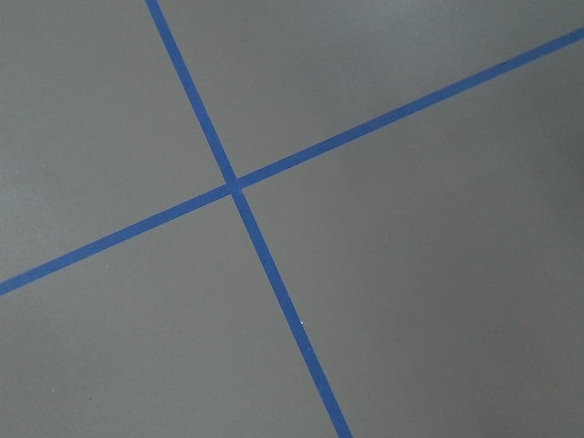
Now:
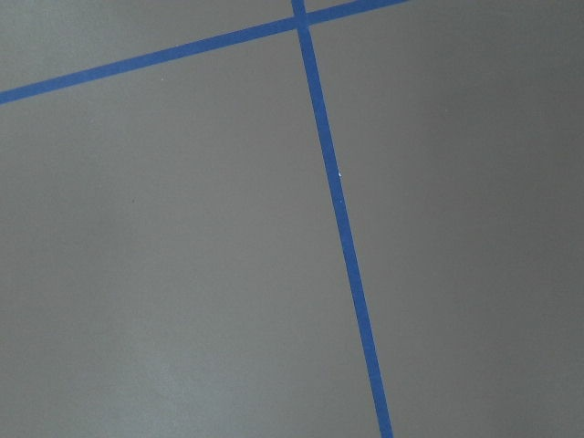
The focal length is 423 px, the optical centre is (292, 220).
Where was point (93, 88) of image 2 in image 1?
[35, 289]
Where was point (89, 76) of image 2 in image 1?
[30, 277]
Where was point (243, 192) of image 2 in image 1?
[207, 362]
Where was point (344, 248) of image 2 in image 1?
[324, 398]
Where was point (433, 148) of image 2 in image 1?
[384, 277]
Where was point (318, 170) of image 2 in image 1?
[280, 322]
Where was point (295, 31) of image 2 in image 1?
[229, 196]
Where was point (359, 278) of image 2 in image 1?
[346, 428]
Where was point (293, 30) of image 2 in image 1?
[227, 196]
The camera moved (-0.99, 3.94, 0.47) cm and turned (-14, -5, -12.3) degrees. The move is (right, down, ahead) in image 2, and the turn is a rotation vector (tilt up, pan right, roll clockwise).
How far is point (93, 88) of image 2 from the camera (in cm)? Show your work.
Same point in image 1: (35, 289)
Lens distortion: small
Corrected for the turn = (35, 289) rotated by (14, 5, 12.3) degrees = (84, 135)
Disparity in y = 135 - 88 = 47 px
Pixels from centre = 135 - 220 = -85 px
Depth = (focal length * move down - pixels from centre * move ahead) / disparity = (423 * 3.94 - (-85) * 0.47) / 47 = (1666.62 - (-39.95)) / 47 = 1706.57 / 47 = 36.3 cm
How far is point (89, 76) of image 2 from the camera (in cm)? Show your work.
Same point in image 1: (30, 277)
Lens distortion: small
Corrected for the turn = (30, 277) rotated by (14, 5, 12.3) degrees = (81, 122)
Disparity in y = 122 - 76 = 46 px
Pixels from centre = 122 - 220 = -98 px
Depth = (focal length * move down - pixels from centre * move ahead) / disparity = (423 * 3.94 - (-98) * 0.47) / 46 = (1666.62 - (-46.06)) / 46 = 1712.68 / 46 = 37.2 cm
